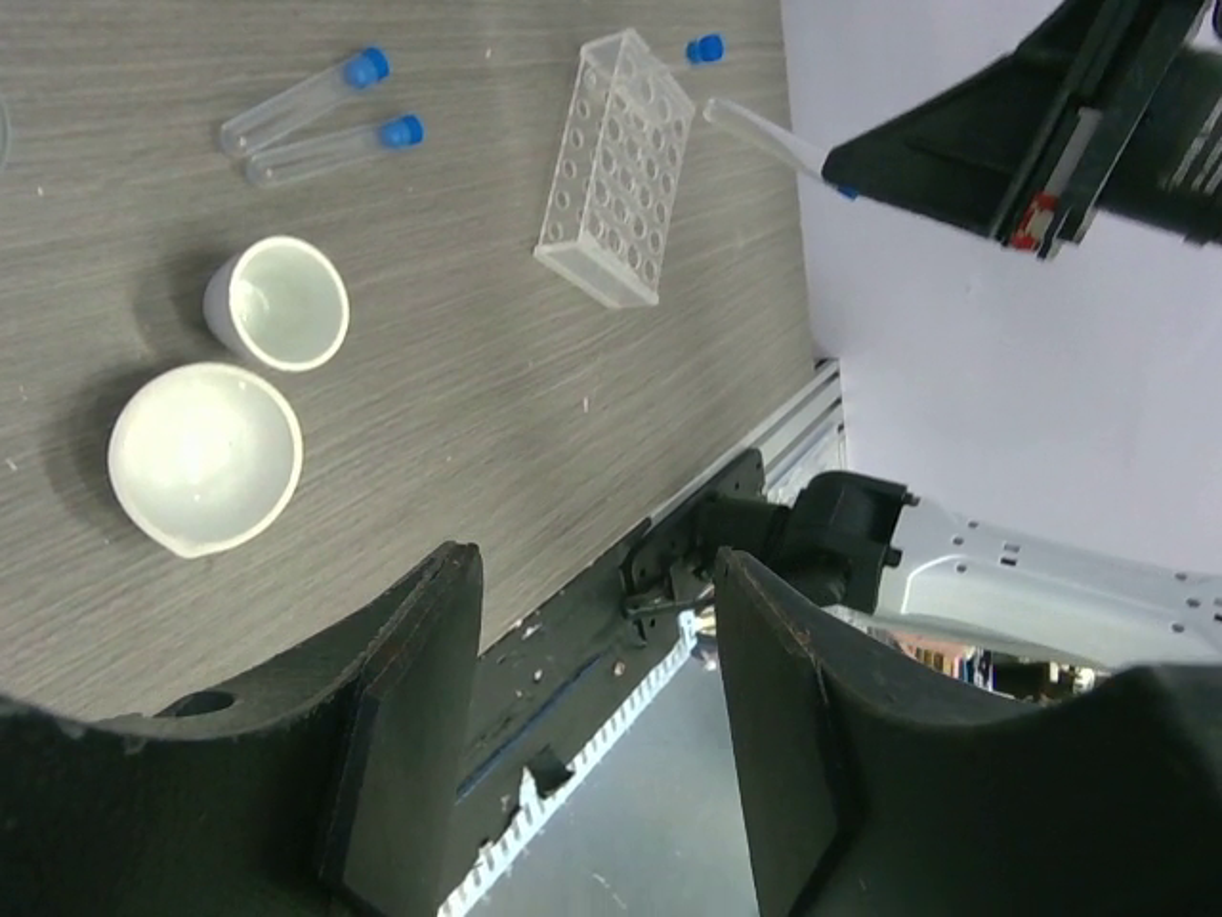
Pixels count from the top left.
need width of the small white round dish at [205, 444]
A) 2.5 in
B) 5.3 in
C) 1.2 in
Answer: A) 2.5 in
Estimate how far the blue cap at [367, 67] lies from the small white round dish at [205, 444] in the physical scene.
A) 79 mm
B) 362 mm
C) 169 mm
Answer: C) 169 mm
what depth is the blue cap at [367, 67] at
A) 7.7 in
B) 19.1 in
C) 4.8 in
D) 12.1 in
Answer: D) 12.1 in
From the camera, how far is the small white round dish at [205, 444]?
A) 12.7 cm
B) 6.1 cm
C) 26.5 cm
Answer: C) 26.5 cm
